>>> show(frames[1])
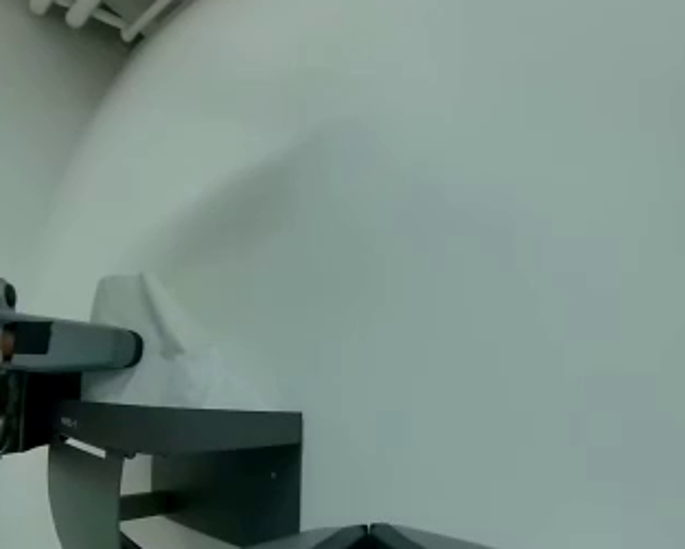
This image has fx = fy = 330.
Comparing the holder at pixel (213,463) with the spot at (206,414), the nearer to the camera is the spot at (206,414).
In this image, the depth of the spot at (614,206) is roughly 17.6 centimetres.
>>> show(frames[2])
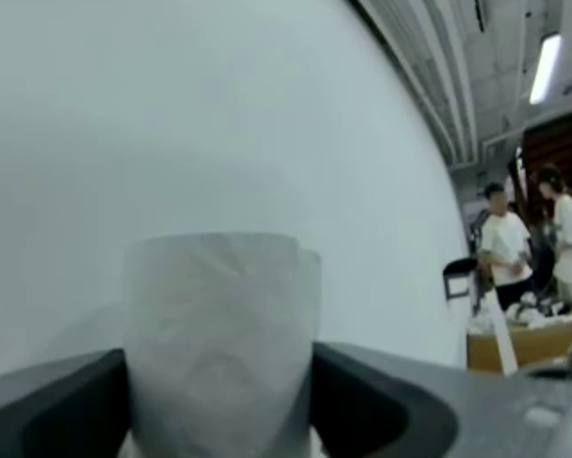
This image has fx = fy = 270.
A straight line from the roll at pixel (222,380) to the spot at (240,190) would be 17.5 centimetres long.
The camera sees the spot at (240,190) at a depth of 23.5 centimetres.
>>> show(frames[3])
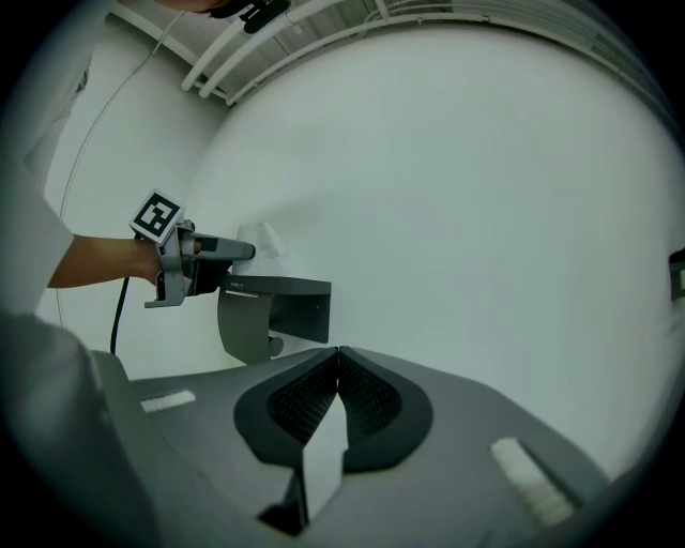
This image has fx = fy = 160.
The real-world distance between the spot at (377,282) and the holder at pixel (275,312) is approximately 22.6 centimetres.
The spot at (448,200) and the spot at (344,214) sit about 18.7 centimetres from each other.
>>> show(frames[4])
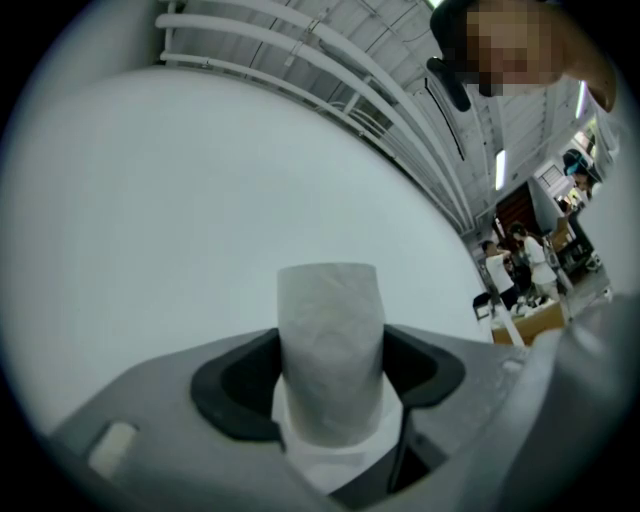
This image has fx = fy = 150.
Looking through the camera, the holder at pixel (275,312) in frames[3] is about 33.0 centimetres away.
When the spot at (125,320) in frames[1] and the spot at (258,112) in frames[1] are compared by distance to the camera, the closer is the spot at (125,320) in frames[1].
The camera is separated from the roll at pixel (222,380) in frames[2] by 8.4 centimetres.
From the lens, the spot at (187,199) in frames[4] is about 14.3 centimetres away.
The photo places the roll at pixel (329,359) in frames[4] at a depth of 8.2 centimetres.
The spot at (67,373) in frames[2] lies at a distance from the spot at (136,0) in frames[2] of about 28.3 centimetres.
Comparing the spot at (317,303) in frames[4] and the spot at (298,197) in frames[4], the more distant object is the spot at (298,197) in frames[4].
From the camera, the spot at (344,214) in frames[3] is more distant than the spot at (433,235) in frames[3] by 6.0 centimetres.
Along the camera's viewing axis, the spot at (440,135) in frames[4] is 120.3 centimetres out.
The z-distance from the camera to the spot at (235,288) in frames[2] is 8.3 centimetres.
